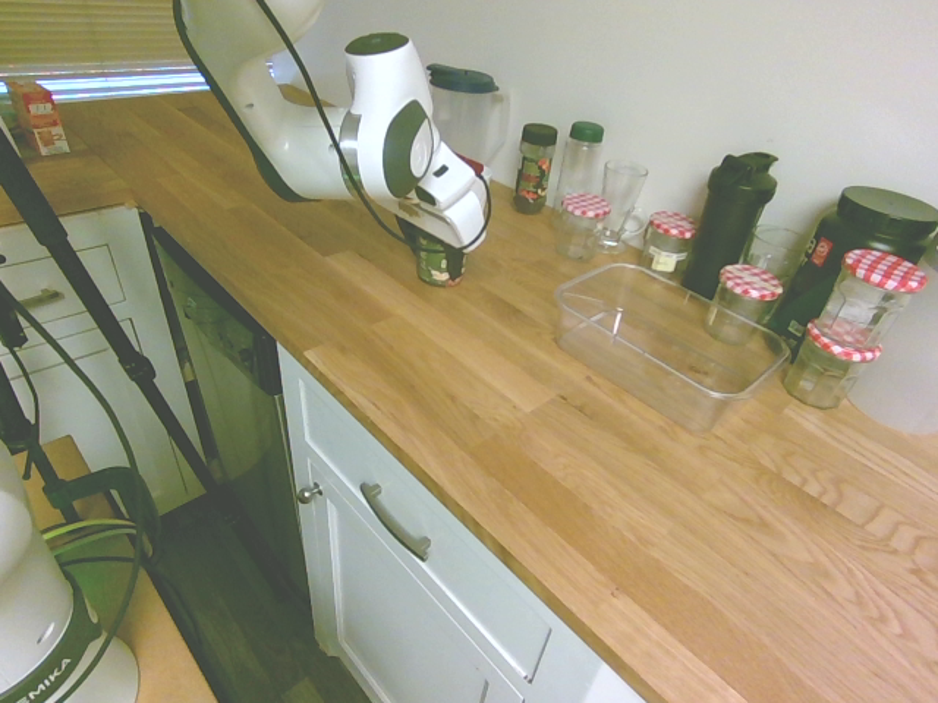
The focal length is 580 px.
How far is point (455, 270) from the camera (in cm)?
84.2
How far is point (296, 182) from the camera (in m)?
0.61
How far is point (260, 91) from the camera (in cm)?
52.9
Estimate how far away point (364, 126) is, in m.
0.57
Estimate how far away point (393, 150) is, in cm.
57.0
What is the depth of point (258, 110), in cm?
53.6
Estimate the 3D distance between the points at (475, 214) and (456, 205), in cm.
3.0
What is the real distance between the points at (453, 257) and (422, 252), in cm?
9.7
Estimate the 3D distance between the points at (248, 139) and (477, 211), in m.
0.28
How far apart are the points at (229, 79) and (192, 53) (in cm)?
3.1
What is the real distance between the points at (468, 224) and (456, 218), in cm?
2.1
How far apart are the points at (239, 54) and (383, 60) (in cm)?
18.1
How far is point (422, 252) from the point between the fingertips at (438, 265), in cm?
3.4
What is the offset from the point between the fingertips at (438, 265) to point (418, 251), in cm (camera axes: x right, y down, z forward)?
-3.1, -2.2, -0.2
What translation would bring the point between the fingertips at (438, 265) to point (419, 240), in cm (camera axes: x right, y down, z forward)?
-2.8, -3.6, -1.1
